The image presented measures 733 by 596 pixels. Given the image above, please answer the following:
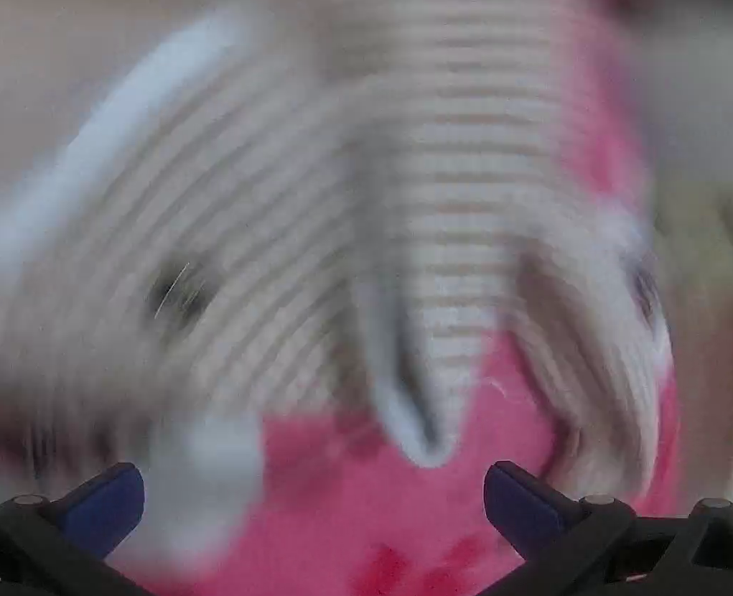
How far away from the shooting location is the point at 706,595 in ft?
0.18

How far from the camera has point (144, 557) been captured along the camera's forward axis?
0.21 m

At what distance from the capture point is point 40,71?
190 mm

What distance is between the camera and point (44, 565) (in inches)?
2.37

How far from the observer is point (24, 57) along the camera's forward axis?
18.5 cm

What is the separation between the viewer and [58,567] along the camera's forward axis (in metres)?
0.06

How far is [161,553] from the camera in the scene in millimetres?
217
